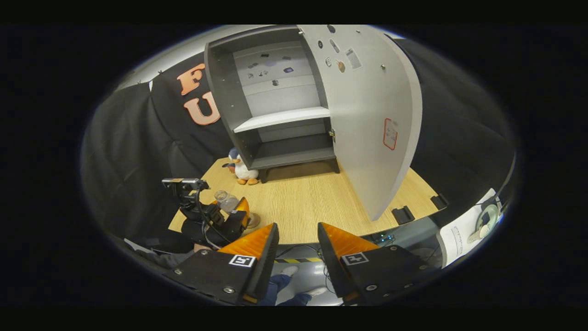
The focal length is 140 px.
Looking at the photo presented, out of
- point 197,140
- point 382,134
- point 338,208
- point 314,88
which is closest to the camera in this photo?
point 382,134

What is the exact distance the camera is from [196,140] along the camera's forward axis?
0.91 m

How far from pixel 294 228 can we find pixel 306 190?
0.20 metres

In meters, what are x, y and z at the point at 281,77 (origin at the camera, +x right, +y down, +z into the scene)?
(-0.075, -0.650, 0.594)

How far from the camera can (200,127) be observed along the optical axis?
862 millimetres

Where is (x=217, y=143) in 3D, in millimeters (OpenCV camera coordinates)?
(-664, -320, 1025)

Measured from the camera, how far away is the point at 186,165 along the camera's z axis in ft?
3.19

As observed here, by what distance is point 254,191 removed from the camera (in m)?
0.63

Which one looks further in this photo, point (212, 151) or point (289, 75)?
point (212, 151)

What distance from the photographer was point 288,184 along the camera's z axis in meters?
0.64

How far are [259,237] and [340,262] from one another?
78 millimetres

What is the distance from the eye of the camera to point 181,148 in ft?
2.80

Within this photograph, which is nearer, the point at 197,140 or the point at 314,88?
the point at 314,88

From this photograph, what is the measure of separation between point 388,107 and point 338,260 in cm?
22.7

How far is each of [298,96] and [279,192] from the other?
635 mm

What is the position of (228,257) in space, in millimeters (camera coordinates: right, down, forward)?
(-44, 61, 69)

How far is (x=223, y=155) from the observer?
3.677 feet

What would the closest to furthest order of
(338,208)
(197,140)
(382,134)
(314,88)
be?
1. (382,134)
2. (338,208)
3. (314,88)
4. (197,140)

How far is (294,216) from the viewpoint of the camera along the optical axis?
485 mm

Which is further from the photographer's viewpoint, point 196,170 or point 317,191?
point 196,170

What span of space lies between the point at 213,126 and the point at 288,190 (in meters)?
0.88

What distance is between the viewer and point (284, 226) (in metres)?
0.46

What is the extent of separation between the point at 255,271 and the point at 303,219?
42.1cm
